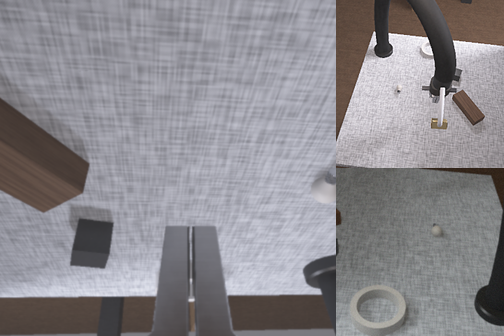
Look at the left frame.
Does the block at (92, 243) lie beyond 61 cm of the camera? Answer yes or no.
No.
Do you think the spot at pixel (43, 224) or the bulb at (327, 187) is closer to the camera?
bulb at (327, 187)
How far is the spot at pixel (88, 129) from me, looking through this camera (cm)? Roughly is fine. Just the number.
25
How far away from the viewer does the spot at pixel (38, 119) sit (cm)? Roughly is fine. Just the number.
24
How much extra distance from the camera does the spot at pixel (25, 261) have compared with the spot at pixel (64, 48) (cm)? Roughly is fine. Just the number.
23
